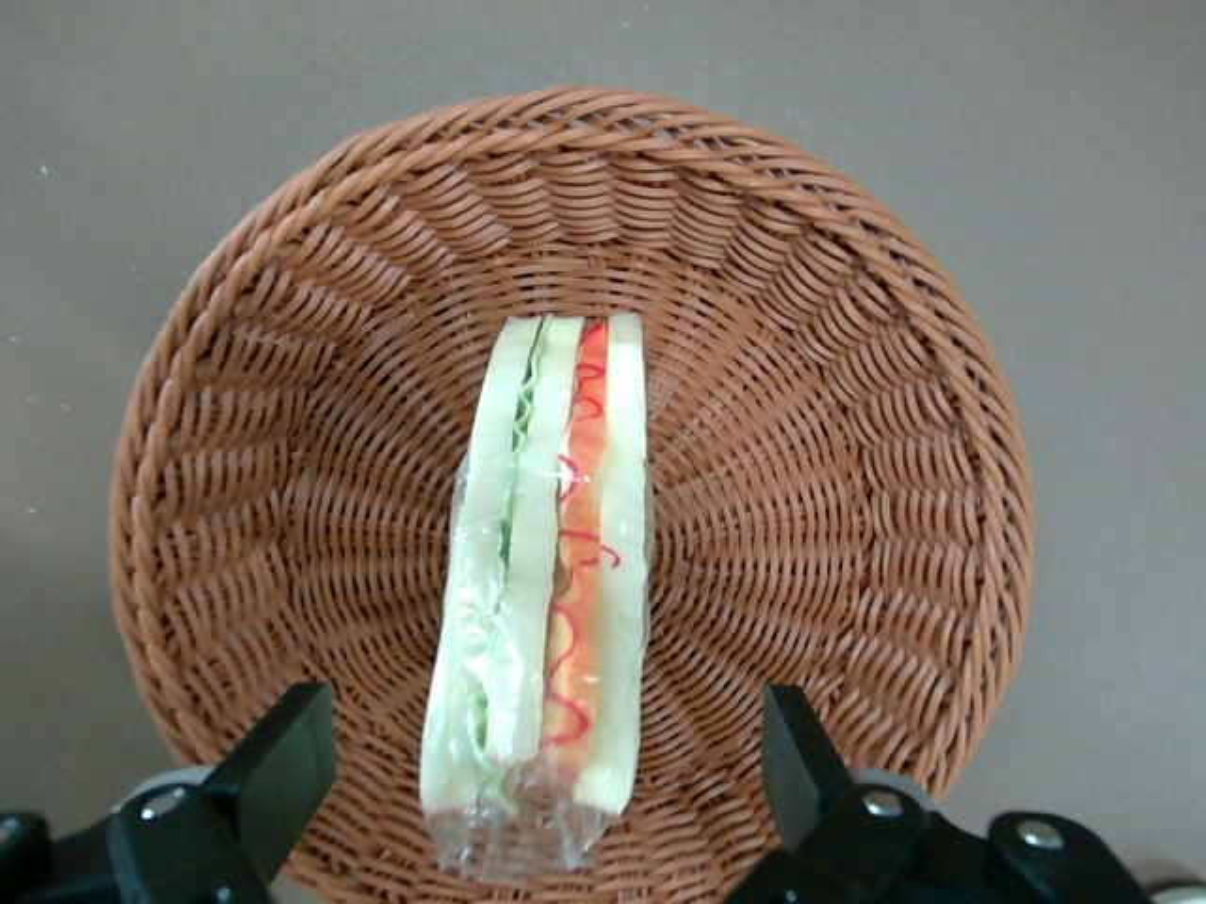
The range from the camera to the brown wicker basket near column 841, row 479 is 26.8 cm.
